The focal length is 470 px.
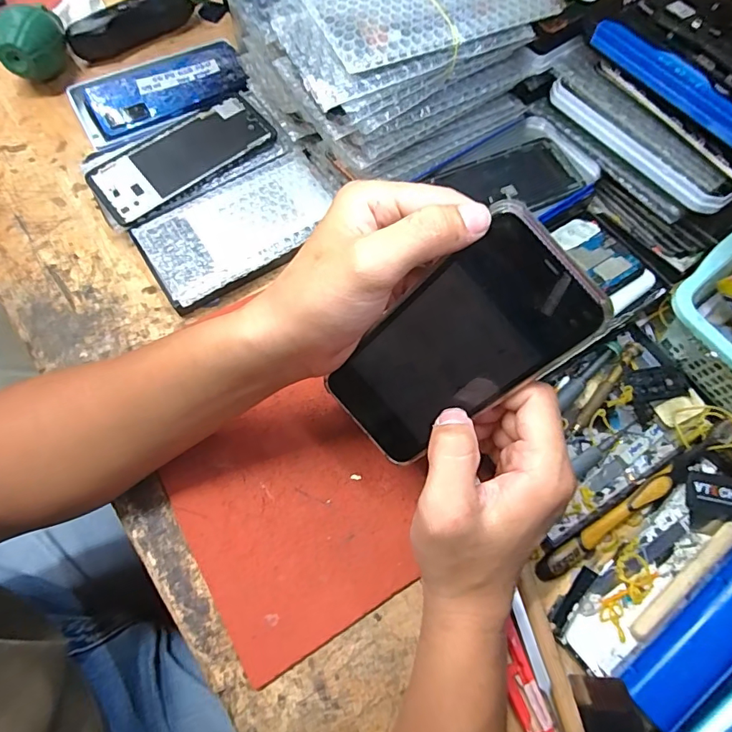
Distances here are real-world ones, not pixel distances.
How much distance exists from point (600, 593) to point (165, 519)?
0.949 feet

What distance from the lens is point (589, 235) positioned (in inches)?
15.10

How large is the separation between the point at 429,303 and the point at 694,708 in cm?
26.0

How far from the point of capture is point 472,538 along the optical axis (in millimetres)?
213

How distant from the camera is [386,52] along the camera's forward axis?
31.2 cm

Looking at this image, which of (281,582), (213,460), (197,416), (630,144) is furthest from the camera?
(630,144)

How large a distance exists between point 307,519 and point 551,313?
205 mm

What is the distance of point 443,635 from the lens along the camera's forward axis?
23.0 centimetres

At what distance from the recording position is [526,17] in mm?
328

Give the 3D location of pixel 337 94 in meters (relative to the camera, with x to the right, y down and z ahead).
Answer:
(-0.019, -0.182, 0.315)

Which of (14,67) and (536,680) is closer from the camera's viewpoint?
(536,680)

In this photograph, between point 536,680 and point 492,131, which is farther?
point 492,131

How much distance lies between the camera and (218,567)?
1.005 feet

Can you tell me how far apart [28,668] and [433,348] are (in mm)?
312

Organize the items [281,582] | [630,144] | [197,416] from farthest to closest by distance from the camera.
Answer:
1. [630,144]
2. [281,582]
3. [197,416]

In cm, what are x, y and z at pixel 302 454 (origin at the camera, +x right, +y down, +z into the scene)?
(-4.5, 6.3, 33.7)

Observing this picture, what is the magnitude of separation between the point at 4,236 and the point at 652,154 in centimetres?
54.2

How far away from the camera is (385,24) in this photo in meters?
0.317

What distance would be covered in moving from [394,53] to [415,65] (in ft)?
0.055

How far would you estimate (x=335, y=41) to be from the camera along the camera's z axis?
31.5 cm

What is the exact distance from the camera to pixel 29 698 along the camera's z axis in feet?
0.897

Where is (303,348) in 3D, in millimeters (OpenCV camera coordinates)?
(-31, -8, 231)

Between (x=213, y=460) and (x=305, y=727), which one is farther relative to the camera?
(x=213, y=460)
